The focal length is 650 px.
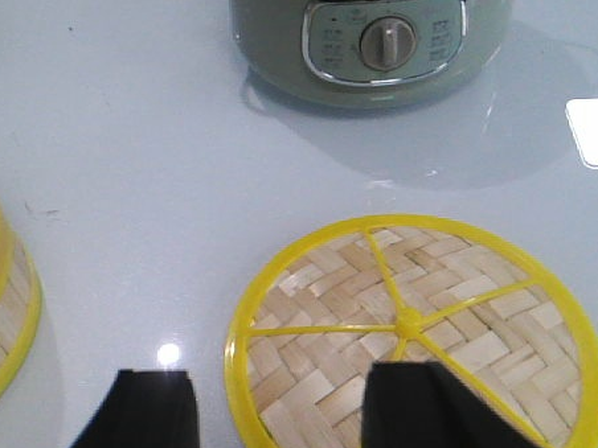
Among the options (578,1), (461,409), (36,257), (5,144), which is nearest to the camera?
(461,409)

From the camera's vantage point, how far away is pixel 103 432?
0.085 metres

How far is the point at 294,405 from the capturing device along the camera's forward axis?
362mm

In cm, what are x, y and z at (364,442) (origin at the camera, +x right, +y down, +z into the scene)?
(1.1, 3.6, 10.9)

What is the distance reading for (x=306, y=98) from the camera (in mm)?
544

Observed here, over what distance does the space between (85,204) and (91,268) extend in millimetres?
67

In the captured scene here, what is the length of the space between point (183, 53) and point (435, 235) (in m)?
0.329

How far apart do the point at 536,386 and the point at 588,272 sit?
0.387 feet

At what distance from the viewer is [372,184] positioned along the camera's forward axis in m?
0.509

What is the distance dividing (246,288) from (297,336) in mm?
54

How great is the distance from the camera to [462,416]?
0.289 feet

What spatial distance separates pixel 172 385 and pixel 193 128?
482 millimetres

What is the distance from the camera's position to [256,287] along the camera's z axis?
42.4cm

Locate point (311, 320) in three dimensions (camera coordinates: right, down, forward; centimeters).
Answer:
(0.8, 5.9, 39.4)

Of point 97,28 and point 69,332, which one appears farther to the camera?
point 97,28

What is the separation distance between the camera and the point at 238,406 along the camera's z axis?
37.0 centimetres

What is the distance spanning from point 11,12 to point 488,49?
496 mm

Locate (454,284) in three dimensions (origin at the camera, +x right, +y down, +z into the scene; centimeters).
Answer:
(9.5, 3.7, 40.4)

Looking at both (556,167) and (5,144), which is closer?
(556,167)

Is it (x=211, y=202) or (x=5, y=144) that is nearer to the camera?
(x=211, y=202)

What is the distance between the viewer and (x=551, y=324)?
0.394 meters

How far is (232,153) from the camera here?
1.766ft

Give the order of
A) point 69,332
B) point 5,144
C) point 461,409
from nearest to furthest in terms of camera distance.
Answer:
1. point 461,409
2. point 69,332
3. point 5,144
